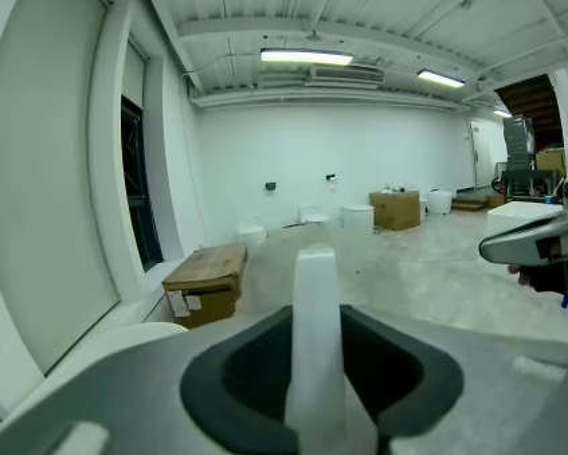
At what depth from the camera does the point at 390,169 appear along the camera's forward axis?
12.101ft

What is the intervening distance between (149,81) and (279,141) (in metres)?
2.115

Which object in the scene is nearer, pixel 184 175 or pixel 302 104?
pixel 184 175

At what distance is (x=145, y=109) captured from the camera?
1709mm

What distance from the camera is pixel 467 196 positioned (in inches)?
146.19

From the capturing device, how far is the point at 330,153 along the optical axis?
11.348ft

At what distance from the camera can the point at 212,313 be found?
1165 mm

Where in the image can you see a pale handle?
[314, 371]

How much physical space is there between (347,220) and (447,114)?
412.2 cm

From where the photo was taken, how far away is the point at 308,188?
3.498 m

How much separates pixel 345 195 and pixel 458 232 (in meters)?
2.020

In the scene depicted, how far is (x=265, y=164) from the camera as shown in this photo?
3.315 m

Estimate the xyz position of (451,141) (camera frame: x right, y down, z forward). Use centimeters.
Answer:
(420.7, -216.4, 387.3)

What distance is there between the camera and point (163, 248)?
1.944m

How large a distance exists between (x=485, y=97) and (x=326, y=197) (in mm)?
4901

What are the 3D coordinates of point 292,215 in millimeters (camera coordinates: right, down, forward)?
(135, -205, 3517)

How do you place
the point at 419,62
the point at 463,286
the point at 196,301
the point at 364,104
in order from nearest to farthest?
the point at 196,301
the point at 463,286
the point at 419,62
the point at 364,104

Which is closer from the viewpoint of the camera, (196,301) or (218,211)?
(196,301)
